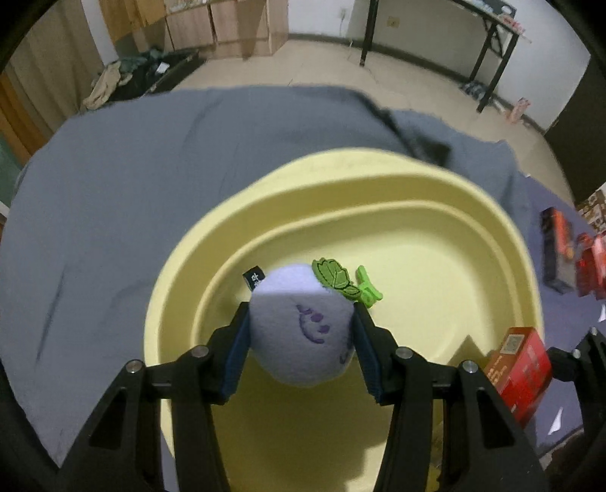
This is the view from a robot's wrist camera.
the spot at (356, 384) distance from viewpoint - 4.2in
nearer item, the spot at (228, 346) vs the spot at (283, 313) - the spot at (228, 346)
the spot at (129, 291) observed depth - 4.7in
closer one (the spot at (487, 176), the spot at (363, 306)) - the spot at (363, 306)
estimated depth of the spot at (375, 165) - 4.3in
